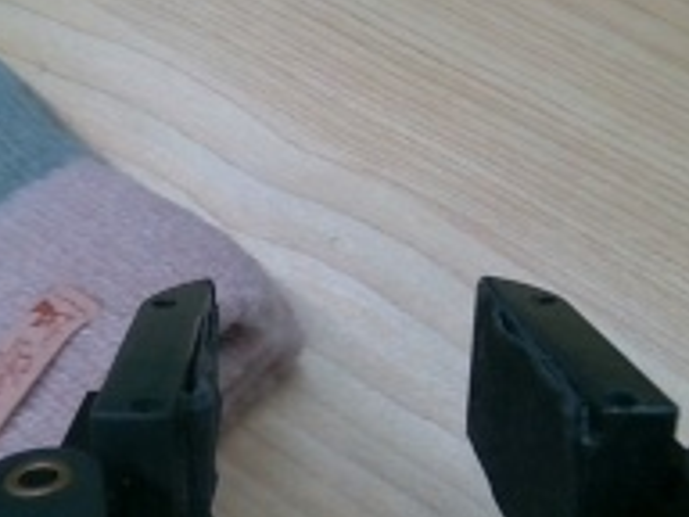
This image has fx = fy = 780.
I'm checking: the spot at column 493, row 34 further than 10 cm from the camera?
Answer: Yes
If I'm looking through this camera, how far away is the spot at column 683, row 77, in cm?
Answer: 20.7 cm
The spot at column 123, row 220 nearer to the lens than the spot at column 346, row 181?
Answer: Yes
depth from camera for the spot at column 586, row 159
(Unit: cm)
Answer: 19.3 cm
